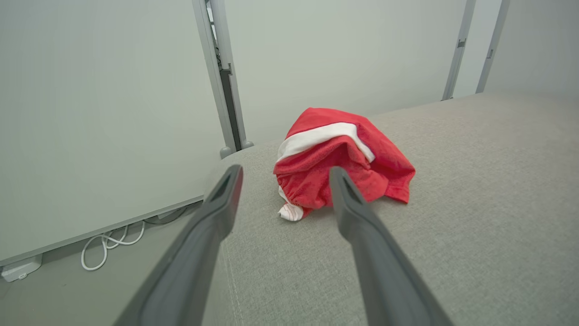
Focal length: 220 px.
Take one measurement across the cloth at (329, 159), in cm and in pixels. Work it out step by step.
True size ≈ 15.1 cm
Opposite edges: (273, 169), (397, 148)
Size in the image = √((397 − 273)² + (169 − 148)²) = 126 px
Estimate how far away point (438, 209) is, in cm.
26.3
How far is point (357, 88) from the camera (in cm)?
85.3
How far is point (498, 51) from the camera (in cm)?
88.8
